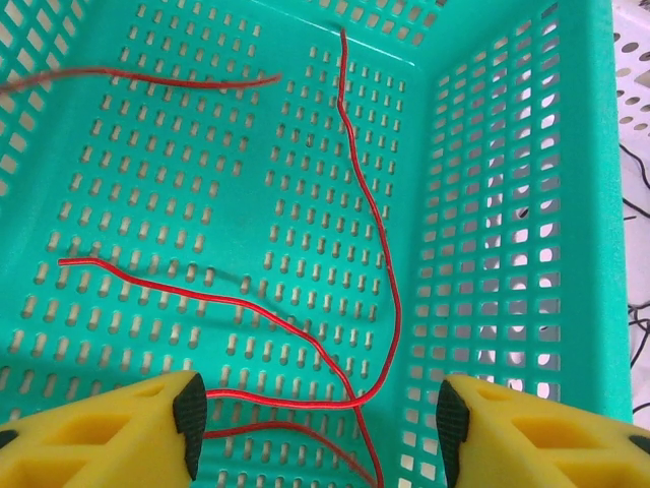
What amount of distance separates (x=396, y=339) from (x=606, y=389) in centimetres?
10.1

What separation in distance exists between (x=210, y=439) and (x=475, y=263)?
14.9 cm

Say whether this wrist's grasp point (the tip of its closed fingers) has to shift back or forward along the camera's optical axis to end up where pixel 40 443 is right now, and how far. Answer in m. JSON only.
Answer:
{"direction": "back", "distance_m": 0.032}

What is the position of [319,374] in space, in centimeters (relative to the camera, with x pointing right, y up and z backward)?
(0.1, -6.5, -20.6)

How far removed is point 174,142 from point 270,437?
157mm

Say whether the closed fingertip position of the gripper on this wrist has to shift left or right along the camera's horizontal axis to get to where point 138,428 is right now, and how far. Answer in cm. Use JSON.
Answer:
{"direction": "left", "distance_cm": 3.1}

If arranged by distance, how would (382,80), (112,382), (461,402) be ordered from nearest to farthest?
(461,402), (112,382), (382,80)

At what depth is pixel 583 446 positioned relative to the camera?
0.213 ft

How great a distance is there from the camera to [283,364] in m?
0.203

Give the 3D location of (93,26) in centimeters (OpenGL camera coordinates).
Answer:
(-11.5, 11.3, -20.3)

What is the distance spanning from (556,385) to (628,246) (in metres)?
0.216

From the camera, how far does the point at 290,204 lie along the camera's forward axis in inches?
8.71

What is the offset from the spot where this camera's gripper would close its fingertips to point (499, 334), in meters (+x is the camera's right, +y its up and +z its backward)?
(0.075, -0.003, -0.074)

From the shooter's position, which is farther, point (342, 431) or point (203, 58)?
point (203, 58)

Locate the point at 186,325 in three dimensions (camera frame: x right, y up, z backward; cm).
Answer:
(-6.3, -3.8, -19.2)

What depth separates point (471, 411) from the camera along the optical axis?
75mm

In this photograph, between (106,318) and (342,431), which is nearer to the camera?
(106,318)

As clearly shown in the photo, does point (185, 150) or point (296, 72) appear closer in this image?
point (185, 150)

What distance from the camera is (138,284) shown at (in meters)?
0.186

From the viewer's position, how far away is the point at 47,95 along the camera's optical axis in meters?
0.182

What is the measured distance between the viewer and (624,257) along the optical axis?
0.145m

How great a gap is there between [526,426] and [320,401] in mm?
144

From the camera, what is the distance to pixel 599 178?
15.2 cm

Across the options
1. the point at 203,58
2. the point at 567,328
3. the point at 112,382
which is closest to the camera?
the point at 567,328

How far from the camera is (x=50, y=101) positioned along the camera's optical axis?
0.605 feet

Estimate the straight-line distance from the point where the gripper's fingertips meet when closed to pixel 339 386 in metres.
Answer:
0.121

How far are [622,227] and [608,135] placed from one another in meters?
0.038
